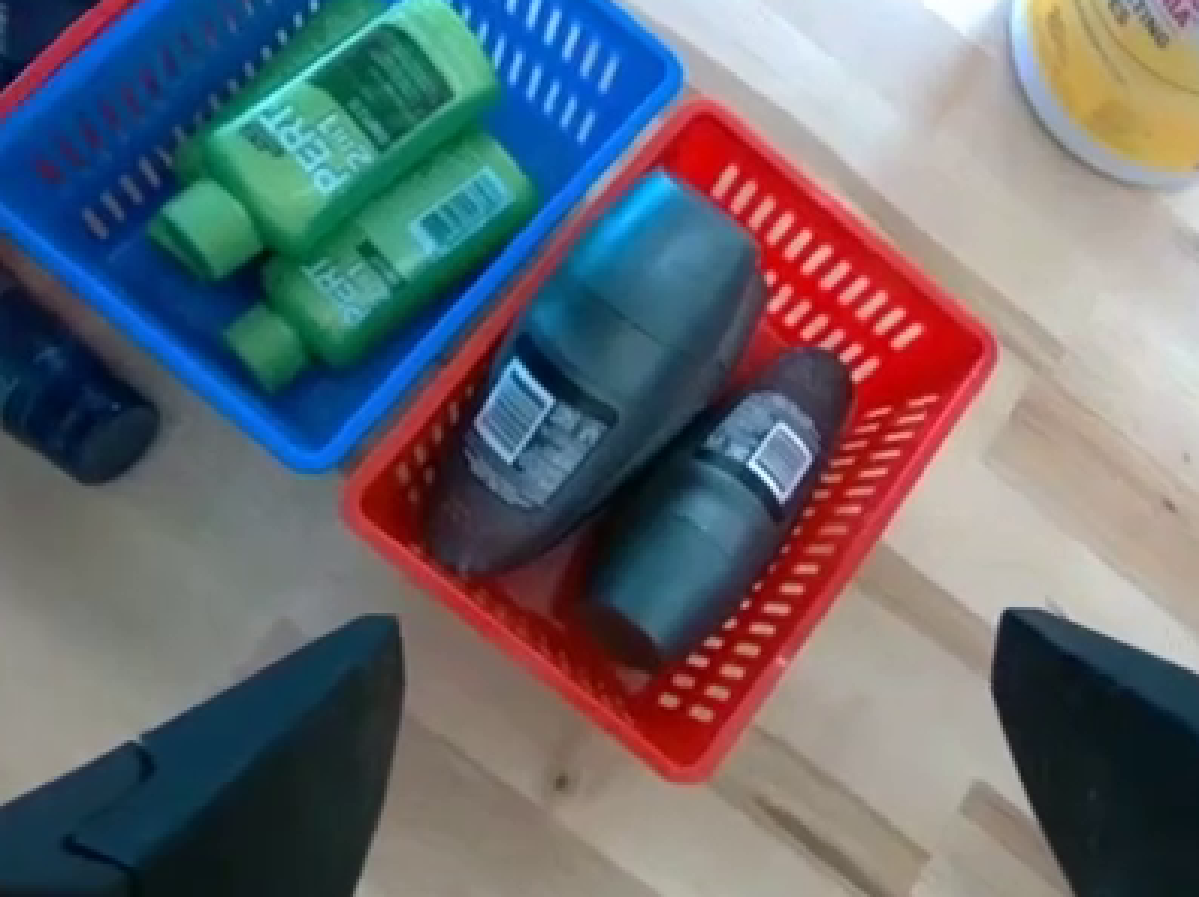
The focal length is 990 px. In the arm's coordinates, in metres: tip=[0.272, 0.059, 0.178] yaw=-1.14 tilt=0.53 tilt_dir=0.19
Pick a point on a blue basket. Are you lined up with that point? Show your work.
Blue basket: at (67, 176)
Where the gripper would land: (578, 660)
Gap right in the picture ≈ -0.138 m
Gap up in the picture ≈ 0.125 m
Picture right, in the arm's axes = (cos(yaw), sin(yaw)) = (cos(-1.14), sin(-1.14)) = (0.418, -0.909)
Picture up, in the arm's axes = (-sin(yaw), cos(yaw)) = (0.909, 0.418)
Move = gap right · picture right + gap up · picture up = -0.138 · (0.418, -0.909) + 0.125 · (0.909, 0.418) = (0.056, 0.178) m
Target = tip + move = (0.272, 0.059) + (0.056, 0.178) = (0.328, 0.237) m
Distance to move = √(0.056² + 0.178²) = 0.187 m
Lined up (within 0.02 m)? 0.187 ≥ 0.02, so no
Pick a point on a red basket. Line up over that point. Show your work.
Red basket: at (859, 306)
Where the gripper would land: (578, 660)
Gap right in the picture ≈ 0.081 m
Gap up in the picture ≈ 0.105 m
Picture right, in the arm's axes = (cos(yaw), sin(yaw)) = (cos(-1.14), sin(-1.14)) = (0.418, -0.909)
Picture up, in the arm's axes = (-sin(yaw), cos(yaw)) = (0.909, 0.418)
Move = gap right · picture right + gap up · picture up = 0.081 · (0.418, -0.909) + 0.105 · (0.909, 0.418) = (0.129, -0.030) m
Target = tip + move = (0.272, 0.059) + (0.129, -0.030) = (0.401, 0.029) m
Distance to move = √(0.129² + (-0.030)²) = 0.132 m
Lined up before the move (within 0.02 m)? 0.132 ≥ 0.02, so no
